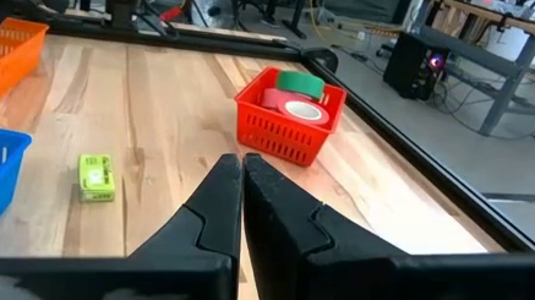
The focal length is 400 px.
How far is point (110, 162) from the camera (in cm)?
36.7
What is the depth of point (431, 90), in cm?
317.6
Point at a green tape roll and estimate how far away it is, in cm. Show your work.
Location: (295, 81)
Endpoints: (278, 77), (322, 89)
Span in pixels = √((322 - 278)² + (89 - 77)²) = 46 px
True span ≈ 5.9 cm
Distance from the camera = focal length × true span / span in pixels = 400 × 5.9 / 46 = 51.3 cm
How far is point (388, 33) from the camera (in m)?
4.046
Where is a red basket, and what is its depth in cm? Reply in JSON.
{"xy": [277, 135], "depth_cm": 45.7}
